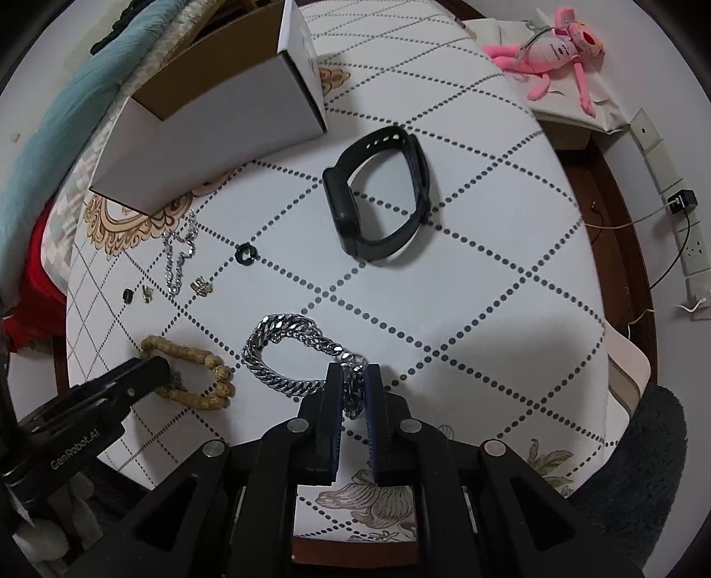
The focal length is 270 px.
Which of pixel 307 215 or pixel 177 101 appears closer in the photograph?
pixel 307 215

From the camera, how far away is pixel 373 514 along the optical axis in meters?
0.120

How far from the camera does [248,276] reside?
6.09 inches

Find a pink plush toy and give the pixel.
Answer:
(556,49)

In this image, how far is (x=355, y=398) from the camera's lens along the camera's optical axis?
13.0cm

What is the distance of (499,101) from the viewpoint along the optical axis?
13.0 cm

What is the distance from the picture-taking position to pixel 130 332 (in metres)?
0.179

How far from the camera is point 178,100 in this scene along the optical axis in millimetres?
171

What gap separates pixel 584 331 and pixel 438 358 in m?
0.085

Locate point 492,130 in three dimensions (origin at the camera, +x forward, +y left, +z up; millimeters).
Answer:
(130, -87, 107)

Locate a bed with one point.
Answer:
[67, 111]

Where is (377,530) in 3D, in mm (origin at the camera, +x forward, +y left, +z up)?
(118, -14, -132)

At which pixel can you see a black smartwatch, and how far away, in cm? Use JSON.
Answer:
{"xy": [378, 196], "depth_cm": 14.2}

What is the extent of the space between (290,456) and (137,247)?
0.236 meters

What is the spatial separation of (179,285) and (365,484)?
17.7 cm

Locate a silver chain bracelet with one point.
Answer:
[276,331]

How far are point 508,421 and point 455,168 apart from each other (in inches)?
5.45

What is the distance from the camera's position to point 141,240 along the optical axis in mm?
189

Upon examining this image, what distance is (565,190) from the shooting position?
0.378 ft

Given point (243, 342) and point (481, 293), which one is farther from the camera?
point (243, 342)

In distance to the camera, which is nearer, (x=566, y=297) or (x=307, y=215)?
(x=566, y=297)
